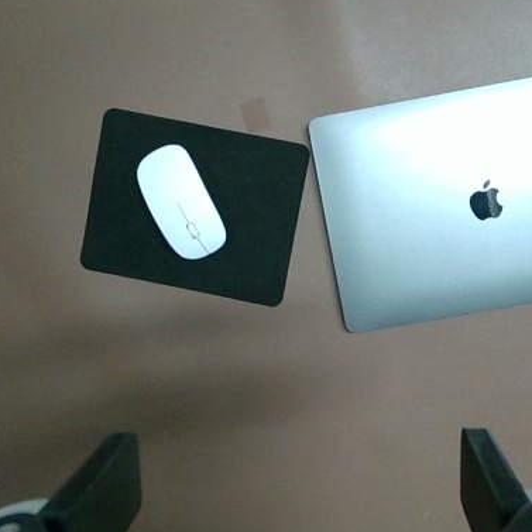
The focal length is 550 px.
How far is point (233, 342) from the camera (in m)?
0.549
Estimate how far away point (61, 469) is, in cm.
56.8
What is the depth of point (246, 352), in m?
0.549
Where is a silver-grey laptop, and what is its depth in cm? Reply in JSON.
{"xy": [472, 201], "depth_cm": 52.3}
